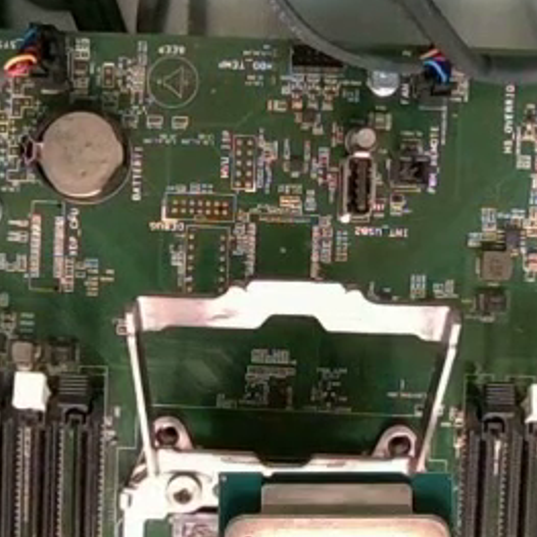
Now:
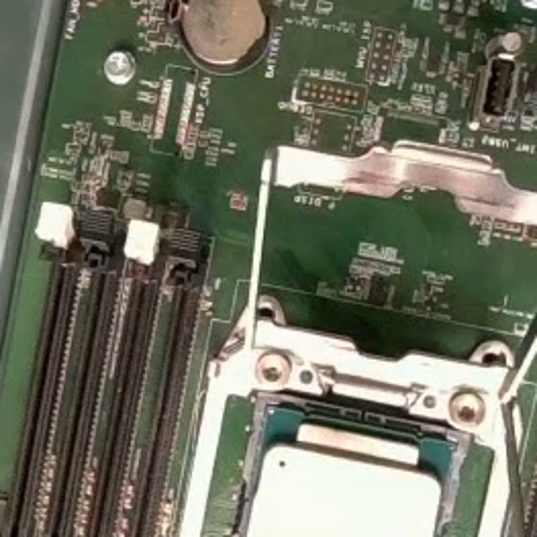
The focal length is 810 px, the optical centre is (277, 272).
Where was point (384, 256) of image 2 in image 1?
[277, 359]
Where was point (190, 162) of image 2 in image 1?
[71, 295]
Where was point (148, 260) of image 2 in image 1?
[39, 408]
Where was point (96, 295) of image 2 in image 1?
out of view
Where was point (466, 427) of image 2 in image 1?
hidden
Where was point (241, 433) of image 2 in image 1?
out of view
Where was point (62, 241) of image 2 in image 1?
out of view
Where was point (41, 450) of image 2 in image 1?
out of view
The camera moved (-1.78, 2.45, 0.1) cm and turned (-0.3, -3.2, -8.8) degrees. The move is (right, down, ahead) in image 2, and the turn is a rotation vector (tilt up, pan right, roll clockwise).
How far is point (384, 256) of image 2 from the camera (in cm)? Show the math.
Same point in image 1: (277, 359)
Lens distortion: small
With the camera's turn undone = (277, 359) rotated by (0.3, 3.2, 8.8) degrees = (309, 357)
Shift in y = 357 − 256 = 101 px
Pixels from centre = 357 − 272 = 85 px
Depth = (focal length × move down − pixels from centre × move ahead) / shift = (810 × 2.45 − 85 × 0.1) / 101 = (1984.5 − 8.5) / 101 = 1976 / 101 = 19.6 cm
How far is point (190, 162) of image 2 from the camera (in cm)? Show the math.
Same point in image 1: (71, 295)
Lens distortion: small
With the camera's turn undone = (71, 295) rotated by (0.3, 3.2, 8.8) degrees = (118, 263)
Shift in y = 263 − 162 = 101 px
Pixels from centre = 263 − 272 = -9 px
Depth = (focal length × move down − pixels from centre × move ahead) / shift = (810 × 2.45 − (-9) × 0.1) / 101 = (1984.5 − (-0.9)) / 101 = 1985.4 / 101 = 19.7 cm
